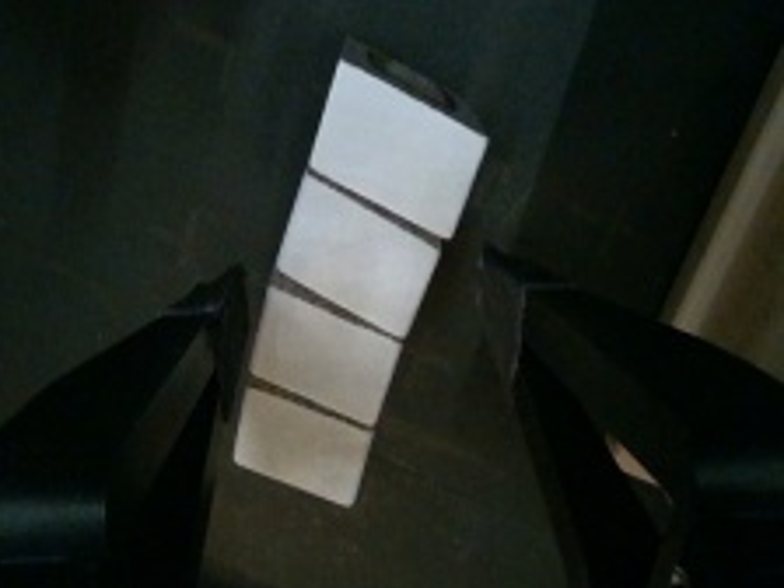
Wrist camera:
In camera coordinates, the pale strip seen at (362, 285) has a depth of 0.14 m.
